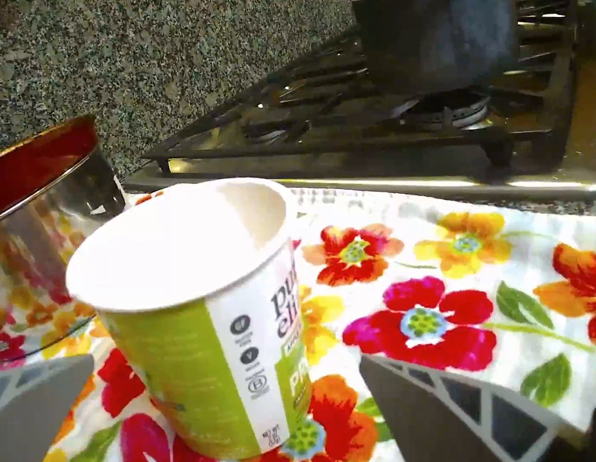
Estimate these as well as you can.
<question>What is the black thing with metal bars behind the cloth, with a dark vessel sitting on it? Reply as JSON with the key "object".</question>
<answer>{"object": "gas stove"}</answer>
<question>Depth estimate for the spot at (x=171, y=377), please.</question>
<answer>around 12.9 centimeters</answer>
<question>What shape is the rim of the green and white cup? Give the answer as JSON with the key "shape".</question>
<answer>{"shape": "round"}</answer>
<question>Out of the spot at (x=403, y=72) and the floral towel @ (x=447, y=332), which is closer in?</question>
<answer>the floral towel @ (x=447, y=332)</answer>
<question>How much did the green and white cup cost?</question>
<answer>Can't tell from the photo.</answer>
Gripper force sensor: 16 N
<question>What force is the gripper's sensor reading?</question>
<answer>The gripper force sensor reads 16 N.</answer>
